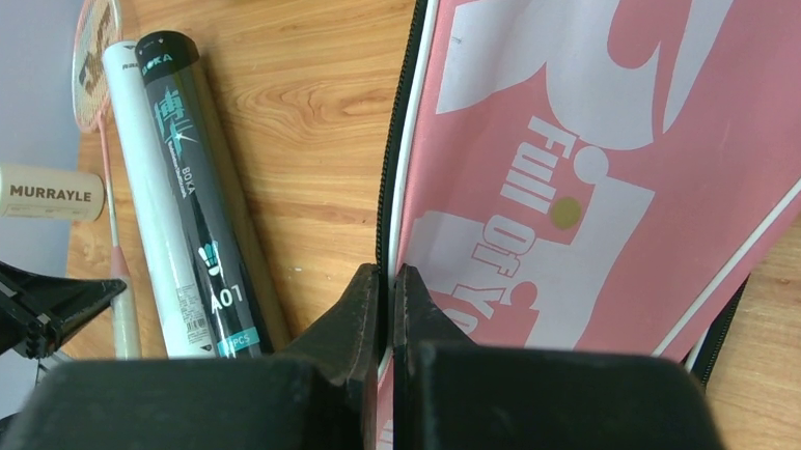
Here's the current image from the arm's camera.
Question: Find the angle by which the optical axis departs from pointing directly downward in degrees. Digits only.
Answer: 33

